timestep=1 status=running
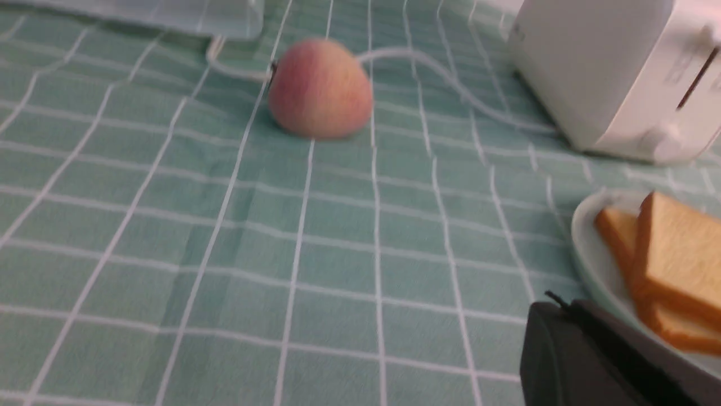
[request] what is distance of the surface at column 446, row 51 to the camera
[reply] 581 mm.
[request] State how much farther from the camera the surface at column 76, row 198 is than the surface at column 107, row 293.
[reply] 39 mm.
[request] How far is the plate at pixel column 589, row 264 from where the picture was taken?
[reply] 333 mm.
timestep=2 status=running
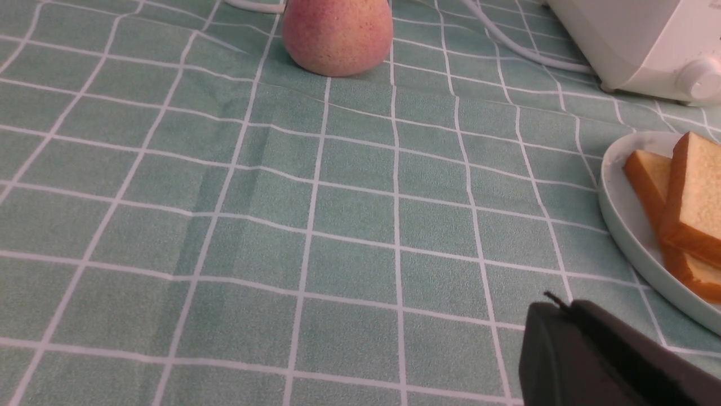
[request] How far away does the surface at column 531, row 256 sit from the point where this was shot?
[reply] 280 mm.
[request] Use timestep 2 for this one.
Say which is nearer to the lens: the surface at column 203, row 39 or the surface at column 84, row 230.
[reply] The surface at column 84, row 230.
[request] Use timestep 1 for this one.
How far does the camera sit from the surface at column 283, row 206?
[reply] 305 mm.
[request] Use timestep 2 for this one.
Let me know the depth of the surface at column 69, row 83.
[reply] 281 mm.
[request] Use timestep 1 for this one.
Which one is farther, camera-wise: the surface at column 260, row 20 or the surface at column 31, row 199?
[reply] The surface at column 260, row 20.
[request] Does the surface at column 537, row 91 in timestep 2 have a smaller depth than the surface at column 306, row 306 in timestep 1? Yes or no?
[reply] No.
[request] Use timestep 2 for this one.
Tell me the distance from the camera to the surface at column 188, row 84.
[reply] 306 mm.
